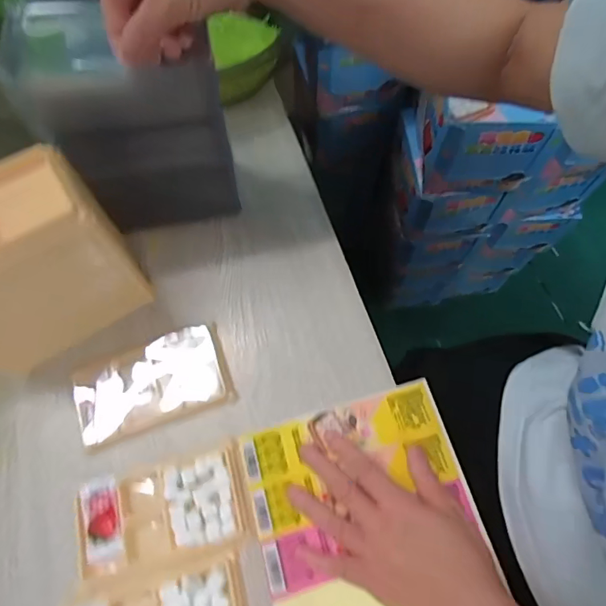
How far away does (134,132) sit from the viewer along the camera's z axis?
1.139 feet

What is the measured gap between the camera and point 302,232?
18.35 inches

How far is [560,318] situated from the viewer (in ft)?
3.636

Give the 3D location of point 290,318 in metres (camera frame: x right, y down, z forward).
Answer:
(-0.012, 0.015, 0.433)

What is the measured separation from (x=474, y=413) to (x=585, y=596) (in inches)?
8.81

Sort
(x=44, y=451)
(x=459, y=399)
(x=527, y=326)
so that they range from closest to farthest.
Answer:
(x=44, y=451) < (x=459, y=399) < (x=527, y=326)

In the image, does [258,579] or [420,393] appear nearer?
[258,579]

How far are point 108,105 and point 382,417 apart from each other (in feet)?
1.079

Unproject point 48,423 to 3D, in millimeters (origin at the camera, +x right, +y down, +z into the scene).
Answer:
(-228, 108, 409)

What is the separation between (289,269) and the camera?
451 mm

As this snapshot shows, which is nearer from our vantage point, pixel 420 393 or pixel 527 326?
pixel 420 393

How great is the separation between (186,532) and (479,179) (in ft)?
1.743

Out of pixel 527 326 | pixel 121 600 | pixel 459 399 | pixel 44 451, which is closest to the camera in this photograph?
pixel 121 600

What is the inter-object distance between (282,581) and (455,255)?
0.625 m

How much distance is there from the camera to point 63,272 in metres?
0.338

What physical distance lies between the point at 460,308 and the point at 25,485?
978mm

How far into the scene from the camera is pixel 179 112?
0.342 meters

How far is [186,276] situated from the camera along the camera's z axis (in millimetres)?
453

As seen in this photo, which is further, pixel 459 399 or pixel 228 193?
pixel 459 399

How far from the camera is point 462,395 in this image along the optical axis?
0.535 meters

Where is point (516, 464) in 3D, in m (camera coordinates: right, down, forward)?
(0.174, 0.131, 0.365)

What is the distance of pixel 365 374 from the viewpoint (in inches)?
16.10

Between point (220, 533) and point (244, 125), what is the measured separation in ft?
1.388
